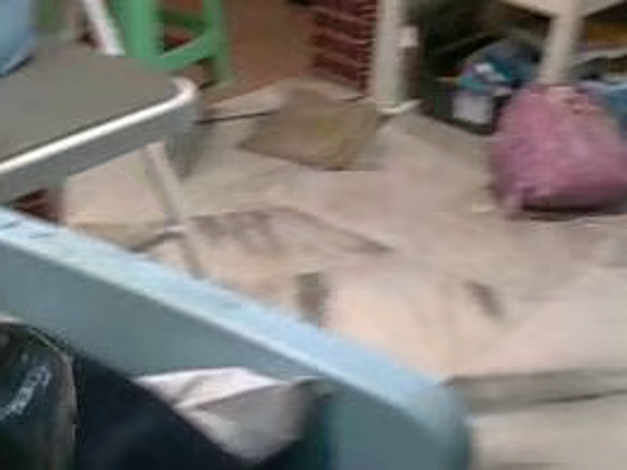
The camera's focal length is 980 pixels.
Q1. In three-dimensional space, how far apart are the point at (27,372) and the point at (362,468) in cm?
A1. 34.3cm

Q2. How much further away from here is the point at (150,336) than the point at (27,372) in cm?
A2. 35.5cm

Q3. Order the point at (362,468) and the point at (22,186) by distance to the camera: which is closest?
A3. The point at (362,468)

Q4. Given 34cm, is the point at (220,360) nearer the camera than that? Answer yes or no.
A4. No

